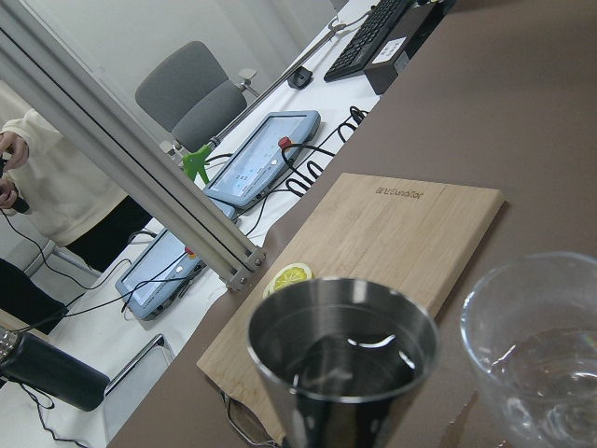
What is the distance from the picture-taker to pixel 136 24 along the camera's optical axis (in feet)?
7.618

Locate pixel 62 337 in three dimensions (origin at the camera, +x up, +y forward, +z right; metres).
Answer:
(-0.275, 1.074, -0.586)

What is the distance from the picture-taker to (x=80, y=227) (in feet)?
4.560

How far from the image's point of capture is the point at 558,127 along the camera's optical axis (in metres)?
0.483

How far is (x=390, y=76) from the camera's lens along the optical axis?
92.3cm

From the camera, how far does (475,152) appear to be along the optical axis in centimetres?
53.2

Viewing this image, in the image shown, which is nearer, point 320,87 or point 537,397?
point 537,397

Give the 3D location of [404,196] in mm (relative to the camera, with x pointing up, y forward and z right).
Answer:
(36, 526, 128)

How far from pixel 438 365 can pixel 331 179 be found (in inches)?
13.72

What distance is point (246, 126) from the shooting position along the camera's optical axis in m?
1.262

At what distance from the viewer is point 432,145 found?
587 millimetres

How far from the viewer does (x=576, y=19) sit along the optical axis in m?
0.591

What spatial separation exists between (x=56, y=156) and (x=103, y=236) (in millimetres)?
298

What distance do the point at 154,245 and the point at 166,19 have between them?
6.076ft

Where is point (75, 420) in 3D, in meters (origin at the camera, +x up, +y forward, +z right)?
(-0.367, 0.818, -0.424)

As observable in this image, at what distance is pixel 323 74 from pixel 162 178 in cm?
85.1

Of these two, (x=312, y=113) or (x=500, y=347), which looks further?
(x=312, y=113)

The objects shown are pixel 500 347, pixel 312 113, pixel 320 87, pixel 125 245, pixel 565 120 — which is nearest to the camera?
pixel 500 347

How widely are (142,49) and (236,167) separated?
1665mm

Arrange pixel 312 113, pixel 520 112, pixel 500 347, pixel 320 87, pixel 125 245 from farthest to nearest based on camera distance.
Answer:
pixel 125 245
pixel 320 87
pixel 312 113
pixel 520 112
pixel 500 347

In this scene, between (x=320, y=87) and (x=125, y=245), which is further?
(x=125, y=245)

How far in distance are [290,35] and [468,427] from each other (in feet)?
8.317

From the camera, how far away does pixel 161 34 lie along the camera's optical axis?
241.0 cm
